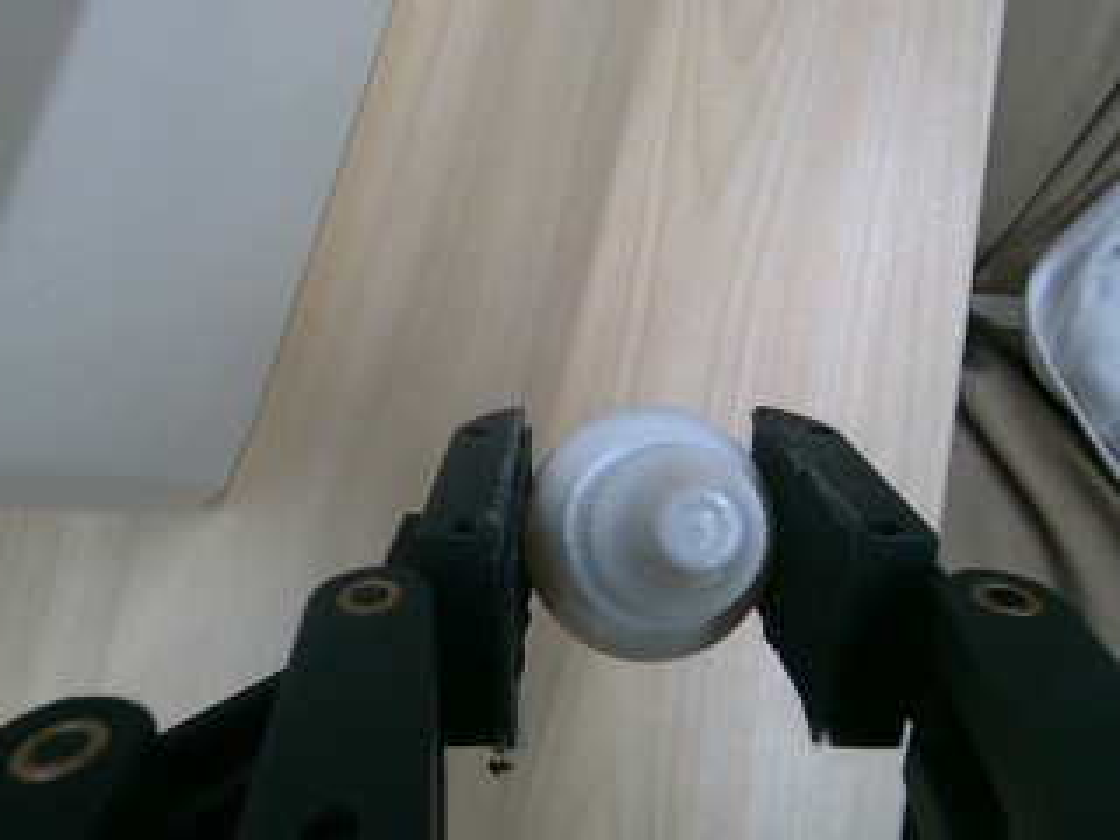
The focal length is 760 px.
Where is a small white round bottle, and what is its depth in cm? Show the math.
Location: (645, 526)
Edges: (649, 407), (649, 659)
Size in the image = 659 - 407 = 252 px
Actual size ~ 3.0 cm
Depth = focal length * actual size / size in the image = 760 * 3.0 / 252 = 9.0 cm
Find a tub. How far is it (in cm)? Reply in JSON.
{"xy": [57, 264], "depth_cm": 10.4}
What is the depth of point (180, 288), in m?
0.136
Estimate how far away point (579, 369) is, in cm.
19.2
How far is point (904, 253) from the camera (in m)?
0.199
